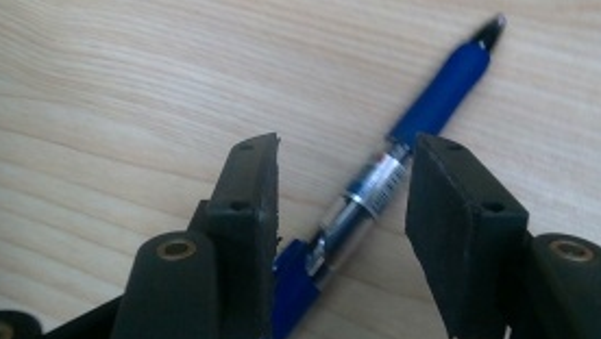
what's the real distance the spot at pixel <369, 98> to the light wooden desk at <109, 57>
82 mm

does the light wooden desk at <109, 57> sit further than 84 mm away from the lens
(Y/N)
Y

Camera-to-spot at pixel <286, 231> range?
129 mm

Find the depth of the spot at pixel <379, 300>.
122 mm

How far from the camera would you say the spot at pixel <369, 98> is?
141 mm

